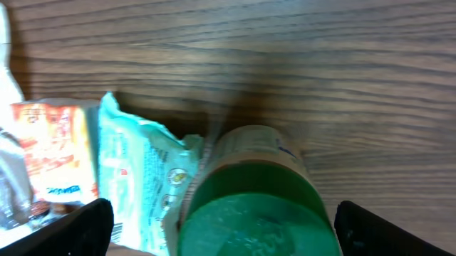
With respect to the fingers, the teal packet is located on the left.
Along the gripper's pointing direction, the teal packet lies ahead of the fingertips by 53 mm.
